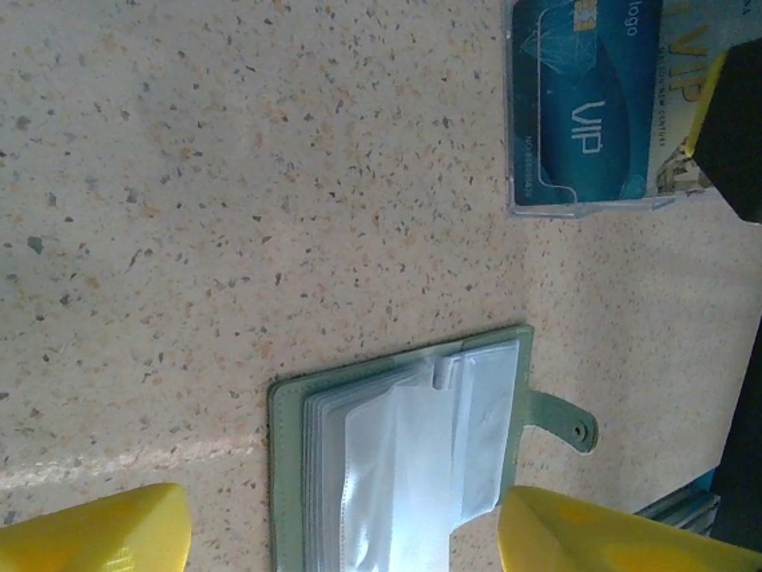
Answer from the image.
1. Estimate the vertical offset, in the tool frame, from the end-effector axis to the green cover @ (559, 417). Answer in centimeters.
10 centimeters down
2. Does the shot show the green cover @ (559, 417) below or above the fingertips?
Above
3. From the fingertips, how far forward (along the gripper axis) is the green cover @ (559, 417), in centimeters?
Roughly 16 centimeters
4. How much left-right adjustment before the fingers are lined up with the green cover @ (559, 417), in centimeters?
12 centimeters to the right
